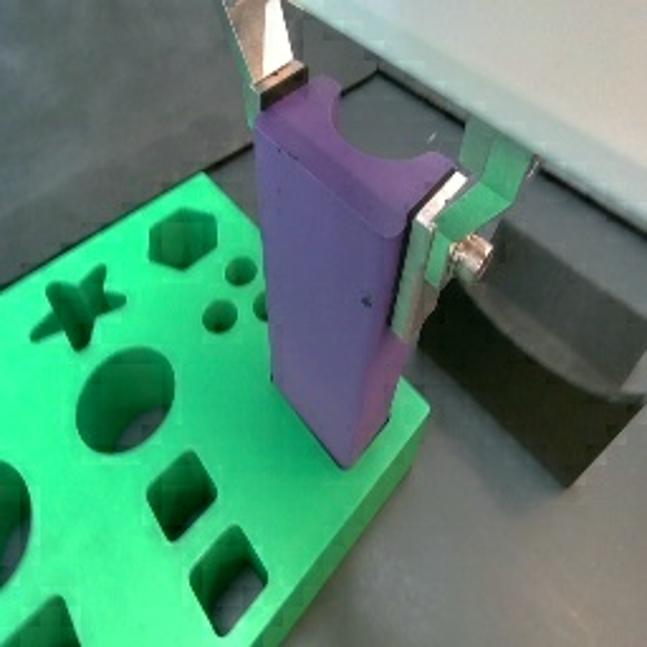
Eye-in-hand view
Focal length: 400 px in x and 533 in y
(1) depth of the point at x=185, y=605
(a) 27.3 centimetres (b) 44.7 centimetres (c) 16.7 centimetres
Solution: (c)
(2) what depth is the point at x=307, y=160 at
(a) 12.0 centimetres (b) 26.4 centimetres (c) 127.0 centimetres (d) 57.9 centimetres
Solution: (a)
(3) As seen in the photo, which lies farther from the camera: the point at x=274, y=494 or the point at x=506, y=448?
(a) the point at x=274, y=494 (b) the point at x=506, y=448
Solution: (b)
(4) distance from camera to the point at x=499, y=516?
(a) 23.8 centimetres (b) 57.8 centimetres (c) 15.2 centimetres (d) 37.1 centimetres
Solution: (a)
